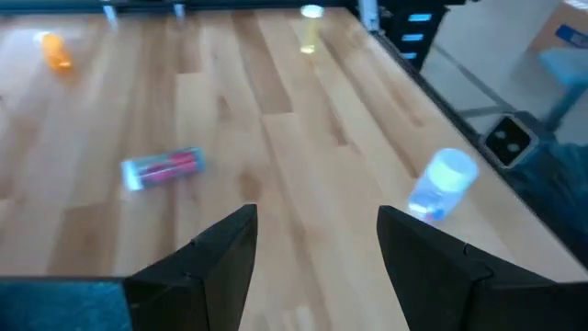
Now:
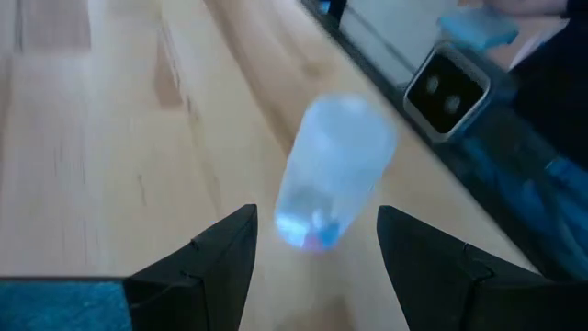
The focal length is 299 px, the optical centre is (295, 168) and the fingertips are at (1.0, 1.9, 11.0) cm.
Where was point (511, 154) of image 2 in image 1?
[551, 179]
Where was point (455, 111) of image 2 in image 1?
[515, 152]
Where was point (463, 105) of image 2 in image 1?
[520, 149]
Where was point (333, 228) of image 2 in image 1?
[440, 212]
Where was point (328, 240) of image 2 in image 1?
[437, 217]
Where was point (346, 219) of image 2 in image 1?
[447, 208]
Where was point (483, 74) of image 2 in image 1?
[532, 132]
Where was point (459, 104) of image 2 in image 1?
[518, 149]
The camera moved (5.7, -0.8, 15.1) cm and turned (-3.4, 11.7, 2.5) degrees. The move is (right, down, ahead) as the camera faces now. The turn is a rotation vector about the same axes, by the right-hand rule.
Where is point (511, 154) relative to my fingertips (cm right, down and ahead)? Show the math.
Same point in image 1: (551, 179)
Lens distortion: small
With the camera's turn undone = (551, 179) rotated by (3.4, -11.7, -2.5) degrees = (460, 152)
Shift in x = 460 - 511 = -51 px
Pixels from centre = 460 - 295 = 165 px
Depth = (focal length * move right - pixels from centre * move ahead) / shift = (299 * 5.7 - 165 * 15.1) / (-51) = (1704.3 - 2491.5) / (-51) = -787.2 / (-51) = 15.4 cm
Right of the camera = (x - centre x) * depth / focal length = (511 - 295) * 15.4 / 299 = 11.1 cm
Down from the camera = (y - centre y) * depth / focal length = (154 - 168) * 15.4 / 299 = -0.7 cm
From the fingertips = (right, down, depth) - fingertips = (11.1, -0.7, 15.4) - (1.0, 1.9, 11.0) = (10.1, -2.6, 4.4) cm
Would the fingertips close on that exact spot? no
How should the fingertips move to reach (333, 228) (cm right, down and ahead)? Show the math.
Same point in image 1: (440, 212)
Lens distortion: small
With the camera's turn undone = (440, 212) rotated by (3.4, -11.7, -2.5) degrees = (371, 187)
Shift in y = 187 - 228 = -41 px
Pixels from centre = 187 - 168 = 19 px
Depth = (focal length * move down - pixels from centre * move ahead) / shift = (299 * (-0.8) - 19 * 15.1) / (-41) = (-239.2 - 286.9) / (-41) = -526.1 / (-41) = 12.8 cm
Right of the camera = (x - centre x) * depth / focal length = (333 - 295) * 12.8 / 299 = 1.6 cm
Down from the camera = (y - centre y) * depth / focal length = (228 - 168) * 12.8 / 299 = 2.6 cm
From the fingertips = (right, down, depth) - fingertips = (1.6, 2.6, 12.8) - (1.0, 1.9, 11.0) = (0.6, 0.7, 1.8) cm
Would the fingertips close on that exact spot? no
